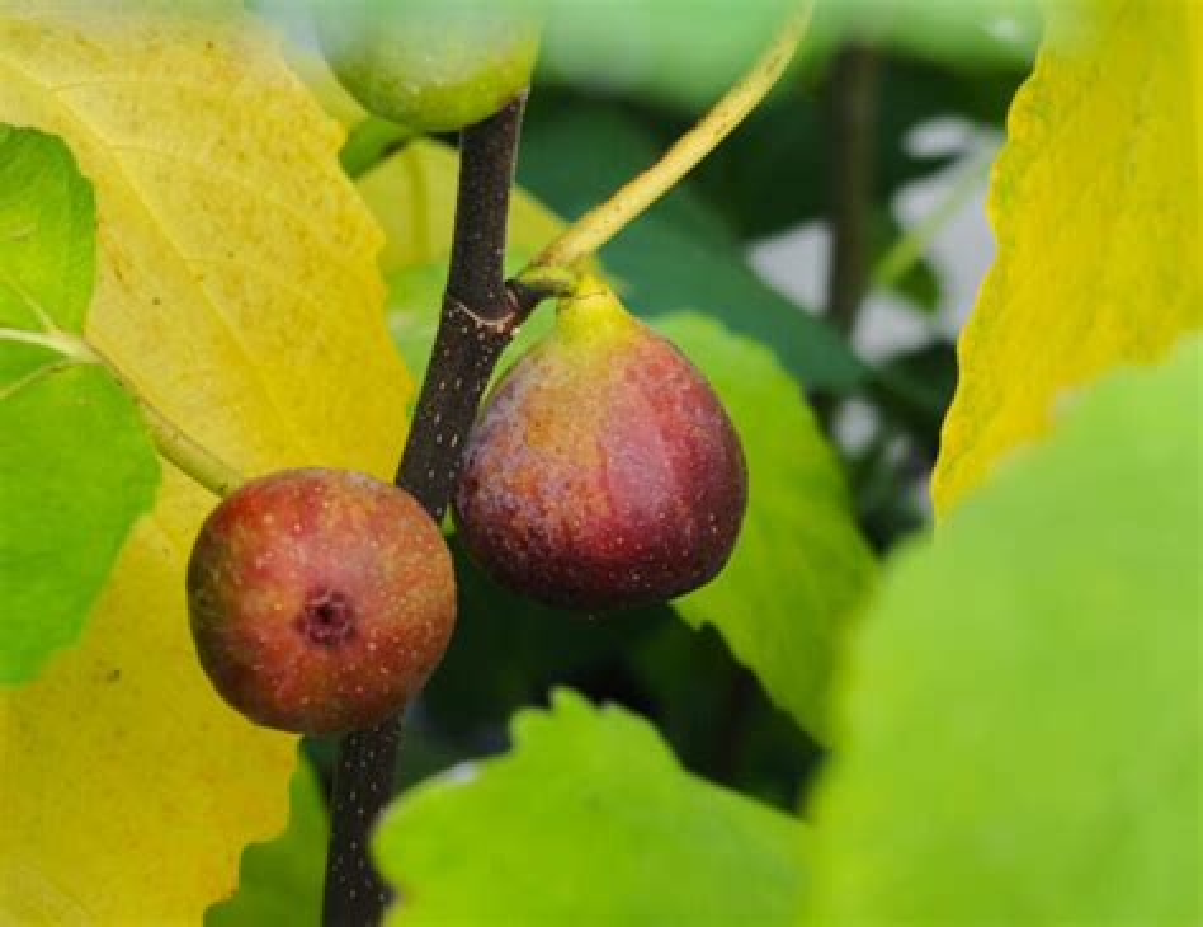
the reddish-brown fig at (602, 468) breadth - 5 cm
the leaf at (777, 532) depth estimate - 74 cm
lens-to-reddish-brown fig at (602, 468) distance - 53 cm
